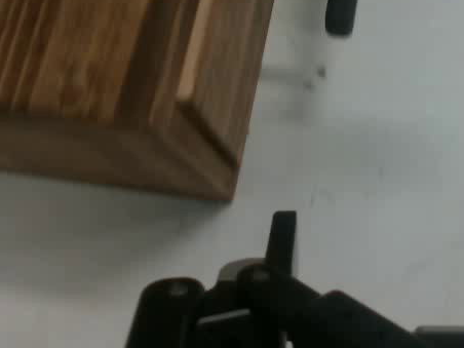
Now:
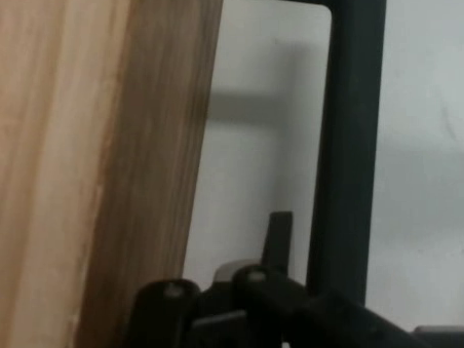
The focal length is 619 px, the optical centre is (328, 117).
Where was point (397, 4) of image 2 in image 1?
out of view
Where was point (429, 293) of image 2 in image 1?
out of view
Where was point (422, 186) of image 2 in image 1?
out of view
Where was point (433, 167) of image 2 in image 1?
out of view
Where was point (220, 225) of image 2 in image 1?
out of view
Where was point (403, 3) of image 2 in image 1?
out of view
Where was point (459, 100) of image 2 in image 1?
out of view
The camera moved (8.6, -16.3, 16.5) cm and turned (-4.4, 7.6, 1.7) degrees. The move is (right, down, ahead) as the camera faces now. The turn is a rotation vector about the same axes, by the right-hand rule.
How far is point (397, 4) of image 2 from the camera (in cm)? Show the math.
Same point in image 1: out of view, so can't triangulate
Depth ≈ 26.3 cm
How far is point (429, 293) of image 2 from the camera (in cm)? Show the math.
Same point in image 1: out of view, so can't triangulate
Depth ≈ 23.1 cm
